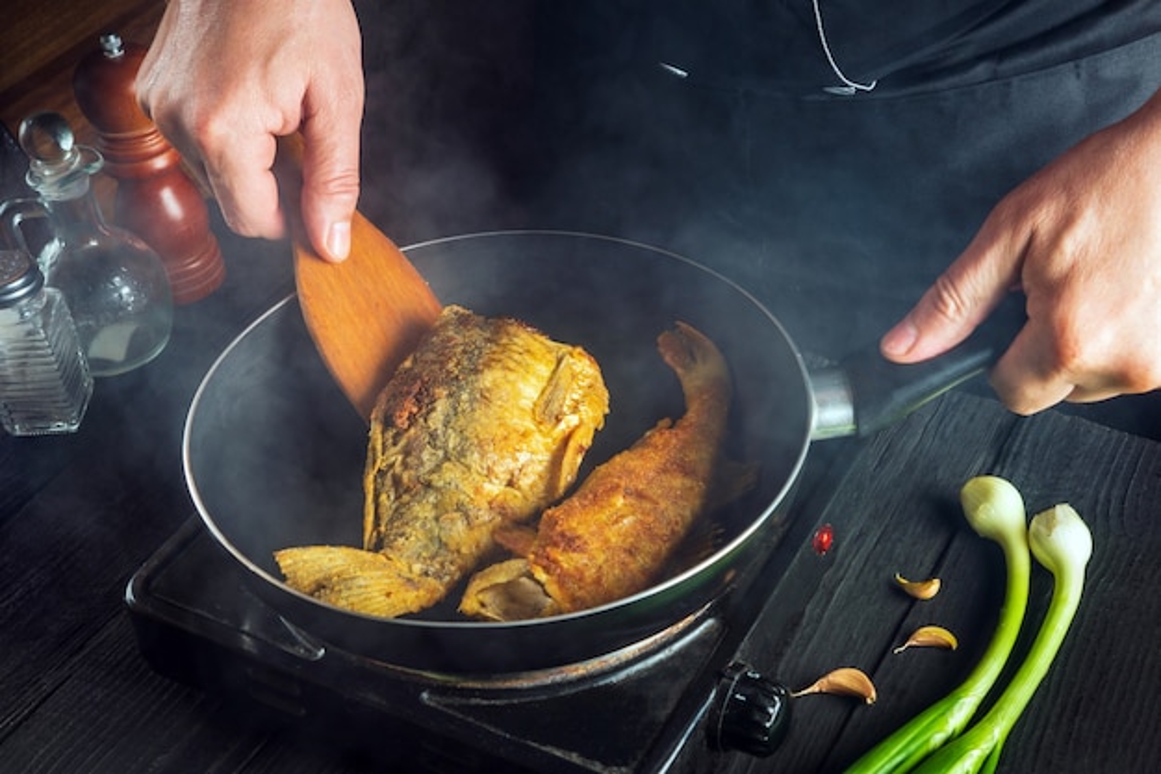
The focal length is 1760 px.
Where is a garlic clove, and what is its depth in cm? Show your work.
Position in the image: (842, 685)
Endpoints: (792, 693), (874, 685)
Apparent span = sqrt((874 - 792)^2 + (693 - 685)^2) = 82 px
Actual span ≈ 3.2 cm
Depth = focal length * actual span / apparent span = 1760 * 3.2 / 82 = 68.7 cm
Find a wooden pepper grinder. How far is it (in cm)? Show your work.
Position in the image: (147, 171)
Endpoints: (93, 52), (204, 296)
Apparent span = sqrt((204 - 93)^2 + (296 - 52)^2) = 268 px
Actual span ≈ 12.7 cm
Depth = focal length * actual span / apparent span = 1760 * 12.7 / 268 = 83.4 cm
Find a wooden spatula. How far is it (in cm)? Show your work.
Position in the image: (355, 296)
Endpoints: (288, 140), (388, 377)
Apparent span = sqrt((388 - 288)^2 + (377 - 140)^2) = 257 px
Actual span ≈ 10.7 cm
Depth = focal length * actual span / apparent span = 1760 * 10.7 / 257 = 73.3 cm
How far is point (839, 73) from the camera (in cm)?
73.5
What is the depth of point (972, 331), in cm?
66.5
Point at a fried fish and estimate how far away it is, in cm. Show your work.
Position in the image: (457, 459)
Endpoints: (338, 604), (557, 344)
Apparent span = sqrt((557 - 338)^2 + (604 - 344)^2) = 340 px
Actual span ≈ 13.4 cm
Depth = focal length * actual span / apparent span = 1760 * 13.4 / 340 = 69.4 cm
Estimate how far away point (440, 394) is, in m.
0.704
